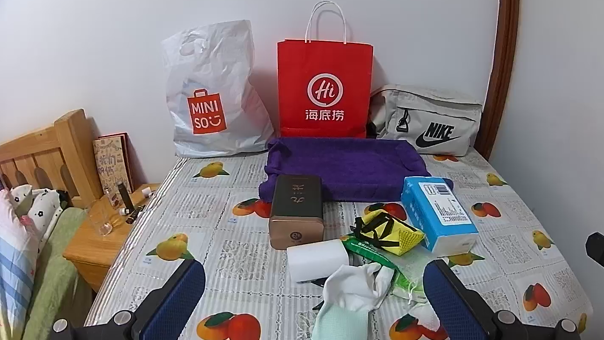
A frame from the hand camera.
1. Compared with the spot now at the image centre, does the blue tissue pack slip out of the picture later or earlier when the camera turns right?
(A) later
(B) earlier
A
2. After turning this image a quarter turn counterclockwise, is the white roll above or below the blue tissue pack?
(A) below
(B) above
A
